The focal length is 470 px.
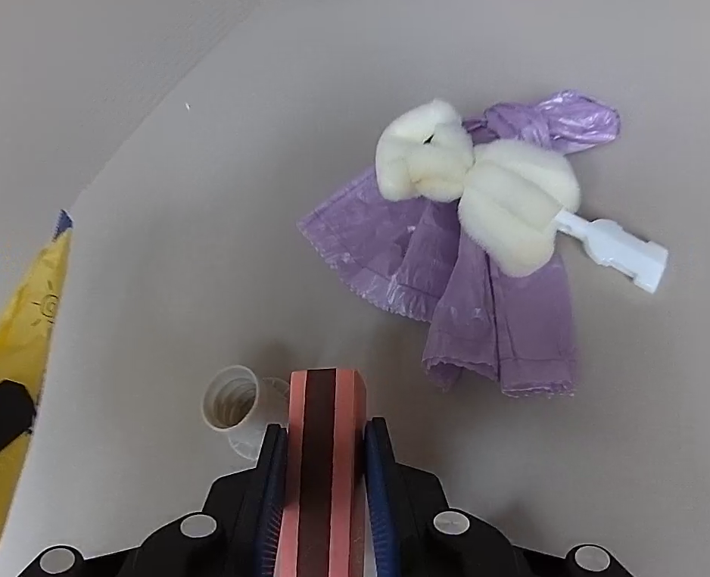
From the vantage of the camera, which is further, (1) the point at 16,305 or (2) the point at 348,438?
(1) the point at 16,305

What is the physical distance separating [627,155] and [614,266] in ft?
0.197

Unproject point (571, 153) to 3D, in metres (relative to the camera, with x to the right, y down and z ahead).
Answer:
(0.095, -0.060, 0.182)

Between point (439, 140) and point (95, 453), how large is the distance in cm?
21.0

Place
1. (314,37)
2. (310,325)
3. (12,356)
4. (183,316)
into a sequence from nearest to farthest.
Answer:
(12,356), (310,325), (183,316), (314,37)

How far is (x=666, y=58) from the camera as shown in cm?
19.2

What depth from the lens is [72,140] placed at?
333mm

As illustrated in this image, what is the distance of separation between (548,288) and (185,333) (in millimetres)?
161

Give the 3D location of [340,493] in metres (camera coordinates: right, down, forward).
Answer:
(-0.003, 0.049, 0.105)

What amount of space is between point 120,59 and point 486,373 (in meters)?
0.399

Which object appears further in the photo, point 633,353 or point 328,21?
point 328,21

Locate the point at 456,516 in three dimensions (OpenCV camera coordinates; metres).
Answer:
(0.020, 0.042, 0.079)

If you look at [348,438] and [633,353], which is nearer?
[348,438]

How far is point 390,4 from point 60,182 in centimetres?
31.1

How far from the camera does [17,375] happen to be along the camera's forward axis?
0.424ft

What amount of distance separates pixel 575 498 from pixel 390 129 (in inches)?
5.62

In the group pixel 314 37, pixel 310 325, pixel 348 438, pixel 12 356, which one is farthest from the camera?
pixel 314 37

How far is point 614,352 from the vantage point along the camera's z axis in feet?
0.444

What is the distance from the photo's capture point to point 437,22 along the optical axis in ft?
0.923

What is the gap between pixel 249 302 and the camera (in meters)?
0.205

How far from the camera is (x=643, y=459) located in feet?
0.375

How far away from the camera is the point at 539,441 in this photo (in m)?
0.131

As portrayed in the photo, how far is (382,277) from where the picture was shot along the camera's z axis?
17.3 cm
